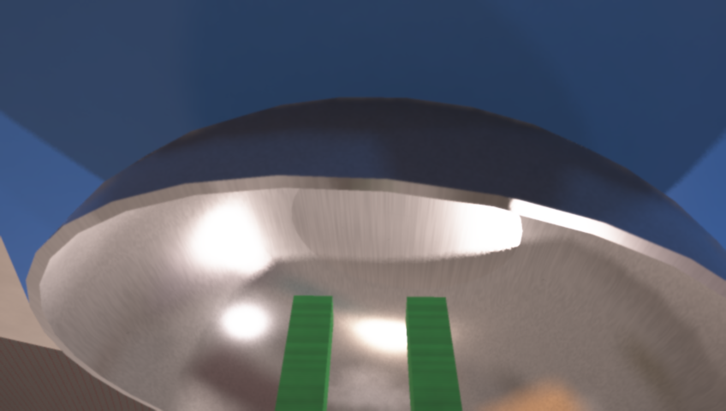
**What distance is there between point [244, 313] and the bowl near [501, 274]? I need it in centimeters. Roughly is fine.**
10

**Depth estimate for the bowl near [501, 274], please. I need it in centimeters. Roughly is fine.**
21

**Now determine: point [619, 51] or point [336, 271], which is farther from the camera?**
point [336, 271]

**Which is the more faraway one, point [244, 313] or point [238, 38]?**
point [244, 313]

**Depth of point [391, 378] from the viewer? I need it in centimeters. Roughly is fine.**
24

**Along the viewing direction, how far away is point [359, 214]? I need it in centimeters. Roughly is fine.**
19

